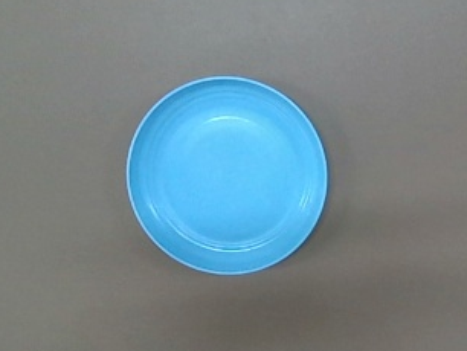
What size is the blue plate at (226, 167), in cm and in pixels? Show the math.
Physical span ≈ 19.7 cm
Edges: (127, 175), (327, 175)
Span in pixels = 327 − 127 = 200 px
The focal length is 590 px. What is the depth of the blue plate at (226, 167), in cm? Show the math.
Depth = focal length × physical span / span in pixels = 590 × 19.7 / 200 = 58.1 cm
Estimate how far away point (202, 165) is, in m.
0.60
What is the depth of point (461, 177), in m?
0.61
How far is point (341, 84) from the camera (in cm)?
59.1
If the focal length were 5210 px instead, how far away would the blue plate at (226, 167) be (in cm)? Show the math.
Depth = focal length × physical span / span in pixels = 5210 × 19.7 / 200 = 513.2 cm
